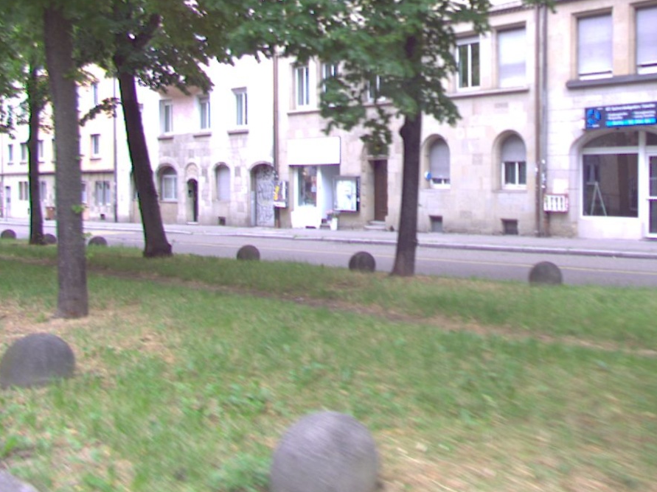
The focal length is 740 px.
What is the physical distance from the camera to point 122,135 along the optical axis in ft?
140

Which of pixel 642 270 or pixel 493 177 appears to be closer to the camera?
pixel 642 270

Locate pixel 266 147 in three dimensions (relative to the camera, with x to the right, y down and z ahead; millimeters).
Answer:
(-2526, -4058, 31576)

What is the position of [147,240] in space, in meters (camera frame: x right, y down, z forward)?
(-3.81, -0.16, 16.76)

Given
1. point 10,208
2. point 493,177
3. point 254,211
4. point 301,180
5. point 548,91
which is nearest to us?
point 548,91

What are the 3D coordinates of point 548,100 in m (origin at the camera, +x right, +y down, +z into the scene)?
(6.28, -4.05, 20.24)

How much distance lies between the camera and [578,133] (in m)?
19.6

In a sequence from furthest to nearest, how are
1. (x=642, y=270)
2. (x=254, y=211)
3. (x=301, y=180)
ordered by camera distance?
1. (x=254, y=211)
2. (x=301, y=180)
3. (x=642, y=270)

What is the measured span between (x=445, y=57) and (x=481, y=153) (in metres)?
13.3

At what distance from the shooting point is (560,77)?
65.2 ft

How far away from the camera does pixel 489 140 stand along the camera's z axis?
22.1 m

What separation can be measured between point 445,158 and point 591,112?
6016 millimetres

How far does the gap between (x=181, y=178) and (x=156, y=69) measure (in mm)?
21176

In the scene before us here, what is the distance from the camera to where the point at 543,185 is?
67.2ft

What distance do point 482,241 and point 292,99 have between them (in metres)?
12.3

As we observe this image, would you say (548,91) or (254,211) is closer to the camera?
(548,91)

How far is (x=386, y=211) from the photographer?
26585mm

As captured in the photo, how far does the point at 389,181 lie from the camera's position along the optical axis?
84.7 ft

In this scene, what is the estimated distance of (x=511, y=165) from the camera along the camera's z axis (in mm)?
24092

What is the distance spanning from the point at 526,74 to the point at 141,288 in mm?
13800

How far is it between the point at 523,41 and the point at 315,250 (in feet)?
28.3

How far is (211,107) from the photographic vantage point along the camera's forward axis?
3491 centimetres

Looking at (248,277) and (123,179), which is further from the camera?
(123,179)
